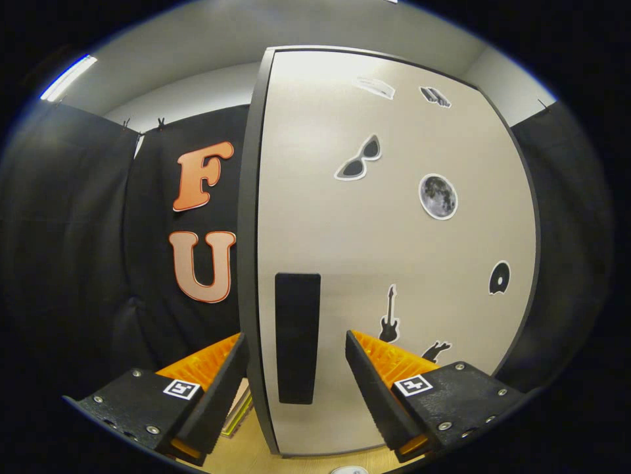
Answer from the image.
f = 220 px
the point at <449, 334> distance from viewpoint - 0.162 m
measured distance the point at <432, 147> to the point at <332, 102> - 0.107 m
more distant of the point at <326, 260> / the point at <170, 181> - The point at <170, 181>
lens-to-point at <432, 147> distance - 0.170 m
the point at <332, 102> depth from viewpoint - 0.169 m
nearer item, the point at <273, 239> vs the point at <165, 266> - The point at <273, 239>
straight-line distance the point at <165, 266> to the point at <449, 334> - 0.911 m
